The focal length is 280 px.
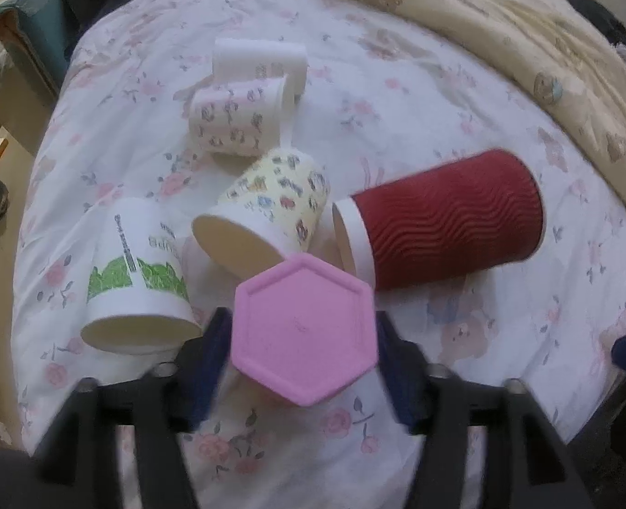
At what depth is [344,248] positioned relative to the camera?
163 millimetres

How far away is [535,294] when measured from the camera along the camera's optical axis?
7.31 inches

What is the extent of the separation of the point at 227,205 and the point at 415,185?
4.09 inches

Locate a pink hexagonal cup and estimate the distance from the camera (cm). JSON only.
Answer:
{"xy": [305, 327], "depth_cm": 9.0}

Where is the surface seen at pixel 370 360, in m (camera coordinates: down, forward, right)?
(0.034, 0.086, 0.019)

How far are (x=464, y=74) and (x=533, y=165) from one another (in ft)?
0.478

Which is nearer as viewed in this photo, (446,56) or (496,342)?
(496,342)

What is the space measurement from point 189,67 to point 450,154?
30.9cm

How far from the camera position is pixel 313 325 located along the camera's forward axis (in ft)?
0.298

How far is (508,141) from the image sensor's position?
24.4 centimetres

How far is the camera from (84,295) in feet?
0.525

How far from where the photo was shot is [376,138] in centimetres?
23.6

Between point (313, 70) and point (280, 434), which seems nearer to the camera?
point (280, 434)

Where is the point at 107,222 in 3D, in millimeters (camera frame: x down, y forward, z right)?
(-18, 136, -123)

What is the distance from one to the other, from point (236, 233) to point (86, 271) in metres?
0.143

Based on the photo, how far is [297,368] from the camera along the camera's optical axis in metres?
0.084

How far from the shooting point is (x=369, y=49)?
292mm

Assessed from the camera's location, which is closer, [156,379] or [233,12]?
[156,379]
